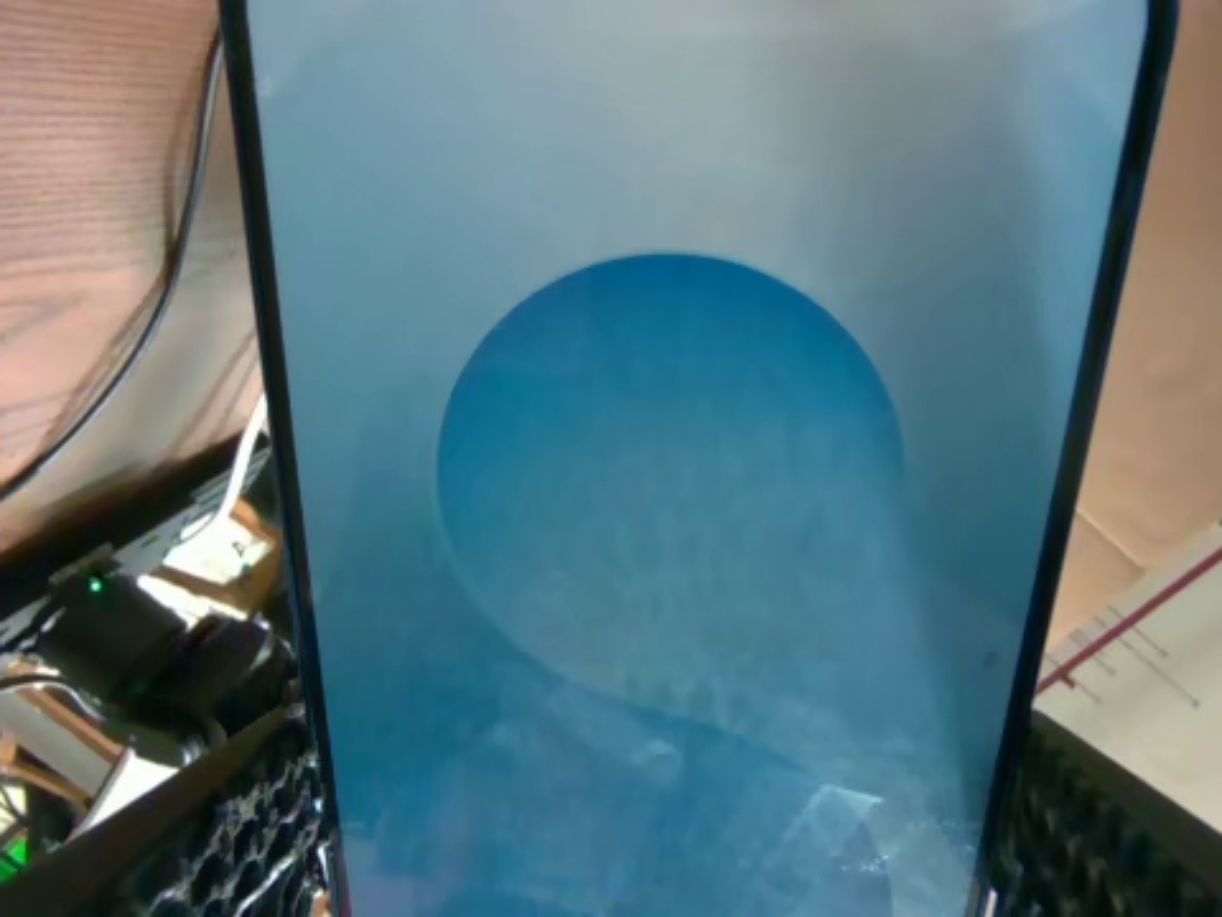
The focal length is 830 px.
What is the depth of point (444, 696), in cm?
8.1
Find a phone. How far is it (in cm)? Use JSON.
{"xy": [688, 245], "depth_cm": 6.6}
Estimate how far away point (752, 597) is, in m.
0.076
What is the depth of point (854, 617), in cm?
7.7
